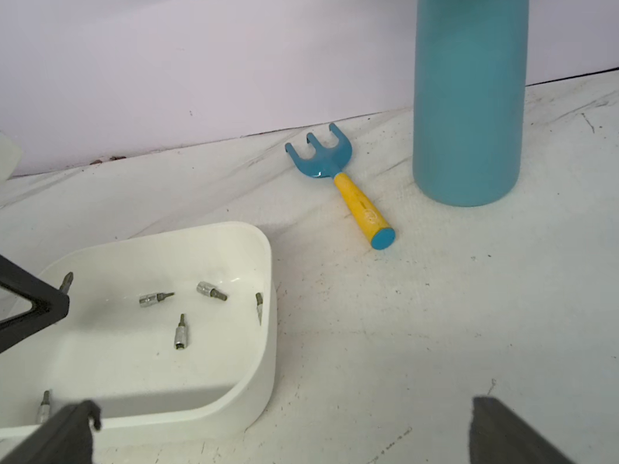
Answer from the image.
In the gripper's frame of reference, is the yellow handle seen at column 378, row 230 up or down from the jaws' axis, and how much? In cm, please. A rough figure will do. You'd move 10cm down.
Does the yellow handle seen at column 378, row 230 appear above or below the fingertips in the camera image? The yellow handle seen at column 378, row 230 appears above the fingertips in the camera image.
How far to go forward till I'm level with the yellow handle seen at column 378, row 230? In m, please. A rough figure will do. Around 0.25m forward.
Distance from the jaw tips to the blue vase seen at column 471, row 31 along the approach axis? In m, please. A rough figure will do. Close to 0.25m.
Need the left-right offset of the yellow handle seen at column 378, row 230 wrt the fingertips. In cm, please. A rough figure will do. Probably 9cm to the right.
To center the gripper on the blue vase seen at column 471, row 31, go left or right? That's right.
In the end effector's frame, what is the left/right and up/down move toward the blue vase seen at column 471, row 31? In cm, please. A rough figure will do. It's 14cm to the right and 6cm up.
